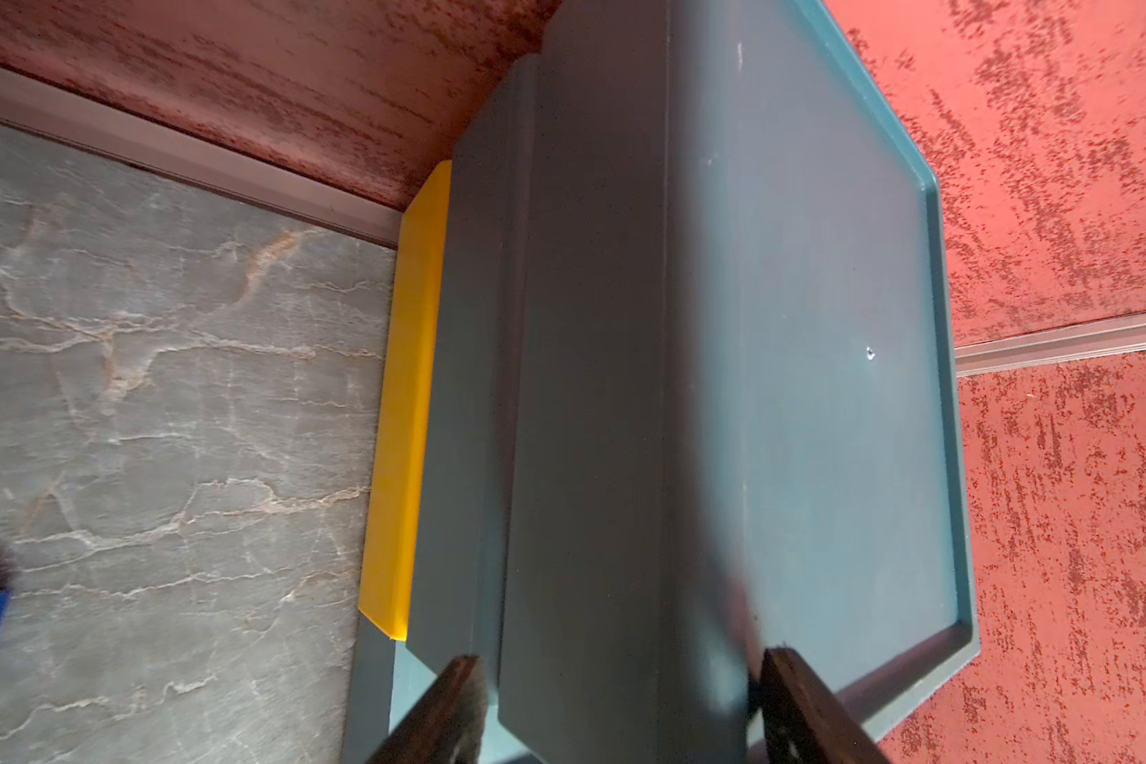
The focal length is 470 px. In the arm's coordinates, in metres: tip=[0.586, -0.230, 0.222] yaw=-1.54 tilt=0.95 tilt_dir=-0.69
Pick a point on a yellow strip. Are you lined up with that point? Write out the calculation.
Yellow strip: at (410, 352)
Where the gripper would land if lowered straight down: (623, 673)
Offset right in the picture ~ -0.001 m
Offset up in the picture ~ 0.098 m
Picture right, in the arm's axes = (cos(yaw), sin(yaw)) = (cos(-1.54), sin(-1.54)) = (0.031, -1.000)
Picture up, in the arm's axes = (-sin(yaw), cos(yaw)) = (1.000, 0.031)
Move = offset right * picture right + offset up * picture up = -0.001 * (0.031, -1.000) + 0.098 * (1.000, 0.031) = (0.098, 0.004) m
Goal = tip + move = (0.586, -0.230) + (0.098, 0.004) = (0.684, -0.226) m
Length of the move = sqrt(0.098**2 + 0.004**2) = 0.098 m
Lined up (within 0.02 m)? 0.098 >= 0.02, so no
